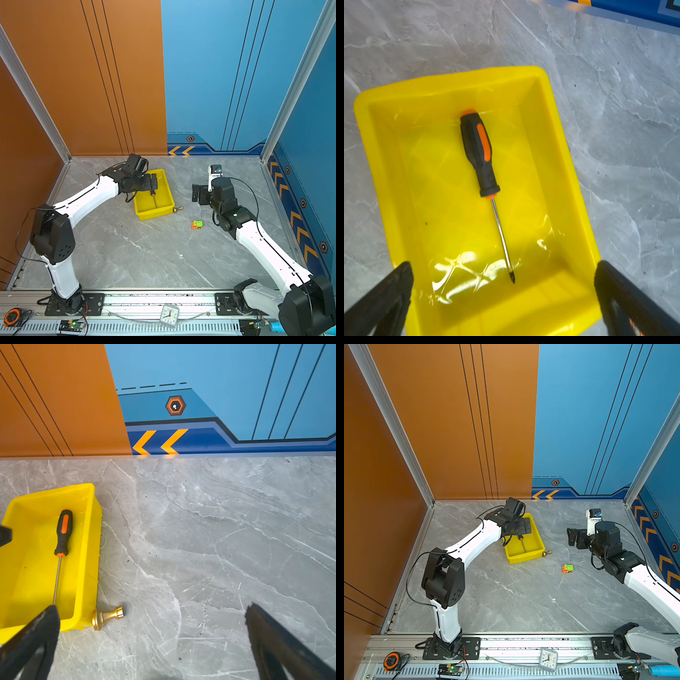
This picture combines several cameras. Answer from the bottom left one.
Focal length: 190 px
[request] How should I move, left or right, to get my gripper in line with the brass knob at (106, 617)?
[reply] left
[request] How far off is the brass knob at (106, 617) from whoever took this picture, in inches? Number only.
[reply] 11.6
